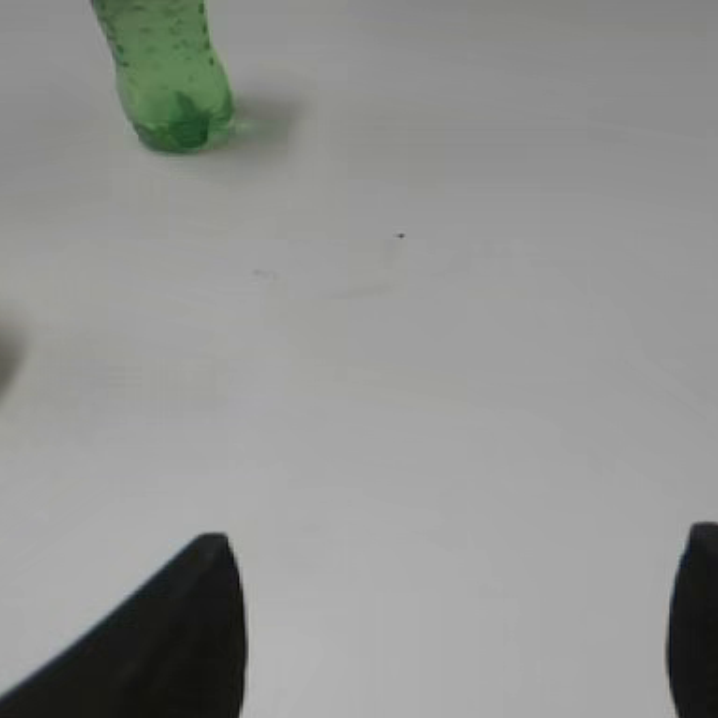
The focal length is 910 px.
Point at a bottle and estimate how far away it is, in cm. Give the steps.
Position in the image: (174, 92)
Endpoints: (119, 82), (216, 54)
Span in pixels = √((216 − 119)² + (82 − 54)²) = 101 px
Real span ≈ 5.2 cm
Depth = focal length × real span / span in pixels = 910 × 5.2 / 101 = 46.9 cm
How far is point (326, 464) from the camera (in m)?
0.40
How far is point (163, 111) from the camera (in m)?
0.50
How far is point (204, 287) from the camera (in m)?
0.46
